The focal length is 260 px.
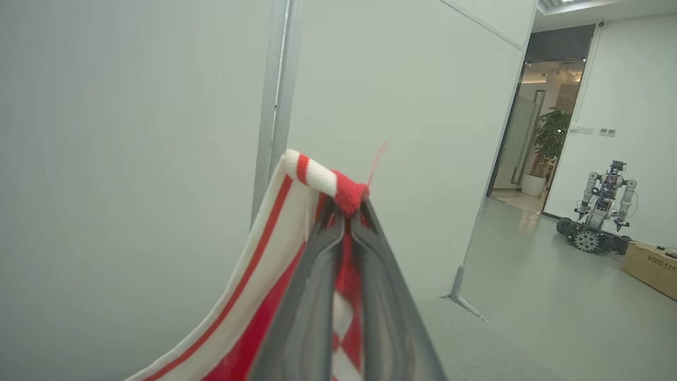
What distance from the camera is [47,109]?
0.369 m

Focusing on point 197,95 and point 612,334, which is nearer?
point 197,95

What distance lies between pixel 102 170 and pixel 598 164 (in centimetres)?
423.2

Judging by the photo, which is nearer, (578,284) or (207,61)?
(207,61)

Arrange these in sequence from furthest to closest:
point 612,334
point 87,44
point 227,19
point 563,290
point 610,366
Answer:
point 563,290, point 612,334, point 610,366, point 227,19, point 87,44

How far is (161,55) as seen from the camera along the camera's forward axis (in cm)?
42.7

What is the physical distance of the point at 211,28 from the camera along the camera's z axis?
450mm

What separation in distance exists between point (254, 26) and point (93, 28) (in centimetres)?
24.8

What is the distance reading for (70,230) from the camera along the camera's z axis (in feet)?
1.427

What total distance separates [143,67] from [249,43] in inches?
7.20

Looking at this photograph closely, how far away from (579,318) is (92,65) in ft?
7.028

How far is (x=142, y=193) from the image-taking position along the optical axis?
47.5 centimetres

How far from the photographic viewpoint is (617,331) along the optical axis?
4.089ft

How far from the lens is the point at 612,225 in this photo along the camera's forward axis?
7.736 ft

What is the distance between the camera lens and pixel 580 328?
124.4 cm

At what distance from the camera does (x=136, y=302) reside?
0.520 meters

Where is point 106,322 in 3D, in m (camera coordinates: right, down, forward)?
(-0.464, 0.280, 0.500)

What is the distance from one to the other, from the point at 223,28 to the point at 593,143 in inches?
160.53

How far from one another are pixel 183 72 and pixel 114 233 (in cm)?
32.3

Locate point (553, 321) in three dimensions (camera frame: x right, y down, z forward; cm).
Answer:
(110.8, 70.4, 126.6)

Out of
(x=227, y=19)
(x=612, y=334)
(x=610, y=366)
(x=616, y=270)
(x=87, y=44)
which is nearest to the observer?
(x=87, y=44)

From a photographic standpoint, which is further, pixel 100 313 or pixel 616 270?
pixel 616 270

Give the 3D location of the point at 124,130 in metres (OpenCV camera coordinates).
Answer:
(-0.362, -0.091, 0.433)
